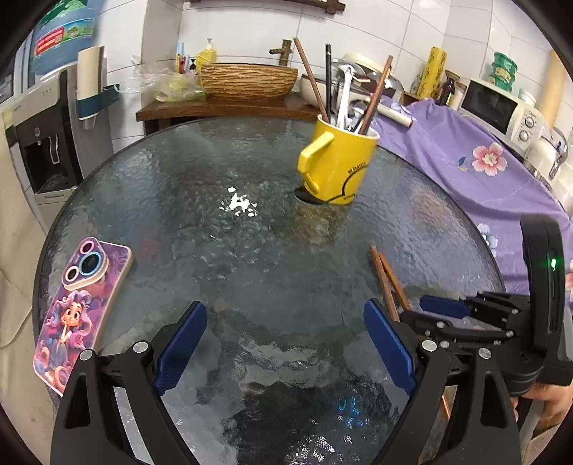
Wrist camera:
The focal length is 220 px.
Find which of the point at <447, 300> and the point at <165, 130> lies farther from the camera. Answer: The point at <165, 130>
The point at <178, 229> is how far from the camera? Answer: Roughly 8.6 inches
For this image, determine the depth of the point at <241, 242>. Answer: Roughly 8.7 inches
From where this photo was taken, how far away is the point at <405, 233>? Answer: Roughly 11.1 inches
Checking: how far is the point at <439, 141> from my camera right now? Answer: Roughly 27.3 inches
